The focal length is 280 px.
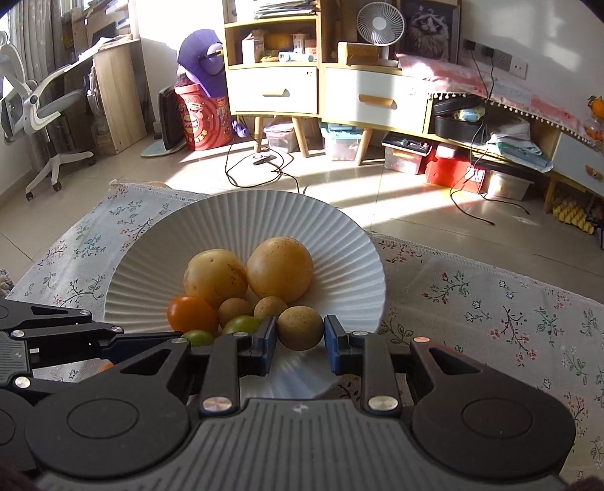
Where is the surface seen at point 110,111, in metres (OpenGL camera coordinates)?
(-1.126, 0.866, -1.231)

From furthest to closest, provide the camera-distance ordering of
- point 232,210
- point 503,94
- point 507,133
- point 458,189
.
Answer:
point 458,189
point 507,133
point 503,94
point 232,210

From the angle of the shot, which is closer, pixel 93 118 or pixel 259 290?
pixel 259 290

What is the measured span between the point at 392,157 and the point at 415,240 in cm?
42.4

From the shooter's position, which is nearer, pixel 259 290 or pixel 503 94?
pixel 259 290

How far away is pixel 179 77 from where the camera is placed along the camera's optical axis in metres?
1.056

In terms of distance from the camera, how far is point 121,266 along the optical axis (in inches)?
7.82

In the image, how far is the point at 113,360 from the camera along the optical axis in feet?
0.388

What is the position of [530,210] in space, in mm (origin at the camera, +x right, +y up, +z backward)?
(952, 189, -852)

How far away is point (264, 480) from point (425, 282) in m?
0.228

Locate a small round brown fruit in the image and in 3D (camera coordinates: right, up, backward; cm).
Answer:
(301, 328), at (0.1, -3.5, -13.5)

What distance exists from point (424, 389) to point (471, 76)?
1.040 m

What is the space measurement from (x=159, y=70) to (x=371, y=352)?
1841 mm

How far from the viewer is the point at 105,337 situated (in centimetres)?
12.1

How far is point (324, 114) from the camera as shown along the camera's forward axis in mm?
938

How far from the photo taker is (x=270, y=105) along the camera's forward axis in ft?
3.176

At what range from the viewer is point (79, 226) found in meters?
0.304

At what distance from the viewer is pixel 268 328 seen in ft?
0.385
